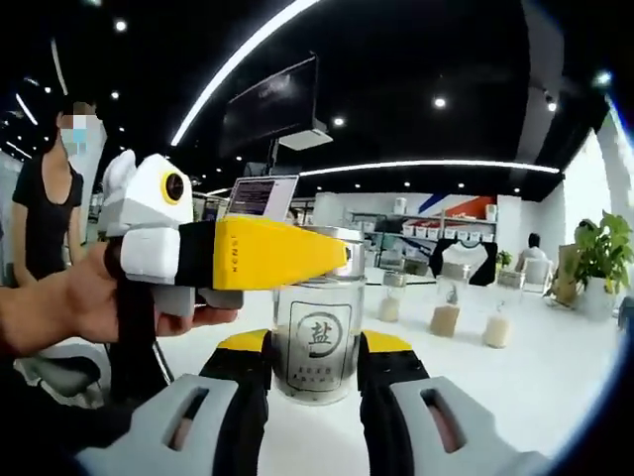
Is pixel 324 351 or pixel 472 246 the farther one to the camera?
pixel 472 246

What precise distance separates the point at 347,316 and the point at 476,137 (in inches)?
155.04

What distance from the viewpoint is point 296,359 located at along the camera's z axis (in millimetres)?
86

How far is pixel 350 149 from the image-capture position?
4.123 m

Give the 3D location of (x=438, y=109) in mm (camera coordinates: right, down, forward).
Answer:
(1776, -1844, 2202)

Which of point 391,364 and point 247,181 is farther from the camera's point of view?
point 247,181

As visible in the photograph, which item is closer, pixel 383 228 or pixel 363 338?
pixel 363 338

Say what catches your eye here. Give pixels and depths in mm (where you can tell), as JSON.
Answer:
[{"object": "white bench", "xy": [556, 387]}, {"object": "salt bottle", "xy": [317, 342], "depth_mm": 85}, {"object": "metal lid", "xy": [355, 260], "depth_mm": 92}]

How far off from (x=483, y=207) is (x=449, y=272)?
5187 millimetres

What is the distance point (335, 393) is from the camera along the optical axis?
87 mm

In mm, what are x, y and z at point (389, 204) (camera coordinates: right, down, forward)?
(2017, -886, 5351)

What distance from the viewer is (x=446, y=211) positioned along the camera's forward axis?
14.521ft

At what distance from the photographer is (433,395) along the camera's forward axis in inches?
1.79

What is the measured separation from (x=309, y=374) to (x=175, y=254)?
3.13 inches

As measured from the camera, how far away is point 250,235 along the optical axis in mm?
67

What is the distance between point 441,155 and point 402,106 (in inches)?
62.22

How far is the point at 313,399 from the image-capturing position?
0.281 feet

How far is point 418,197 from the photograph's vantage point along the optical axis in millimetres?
5000
